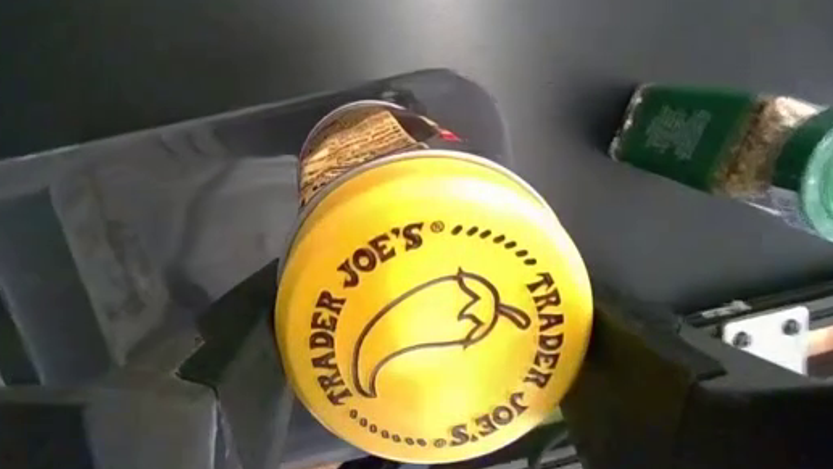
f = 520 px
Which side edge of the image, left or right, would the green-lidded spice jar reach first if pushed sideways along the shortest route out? Right.
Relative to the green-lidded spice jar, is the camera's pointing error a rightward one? No.
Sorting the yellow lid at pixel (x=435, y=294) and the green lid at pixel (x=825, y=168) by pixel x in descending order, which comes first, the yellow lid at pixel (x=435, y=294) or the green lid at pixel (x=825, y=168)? The green lid.
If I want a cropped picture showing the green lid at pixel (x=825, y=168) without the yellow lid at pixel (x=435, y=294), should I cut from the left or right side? Left.
